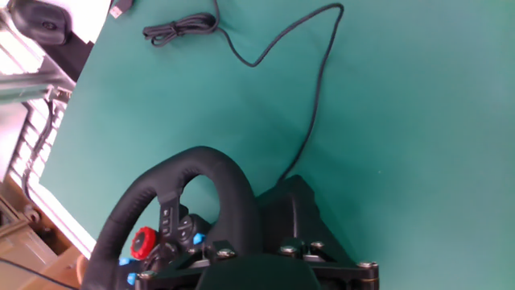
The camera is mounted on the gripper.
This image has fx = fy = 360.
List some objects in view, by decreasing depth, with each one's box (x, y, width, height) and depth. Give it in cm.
black cable: [21, 100, 33, 102], 62.8 cm
black computer mouse: [8, 0, 63, 45], 52.3 cm
black cable: [143, 0, 201, 182], 43.0 cm
black racing steering wheel: [81, 147, 181, 143], 30.3 cm

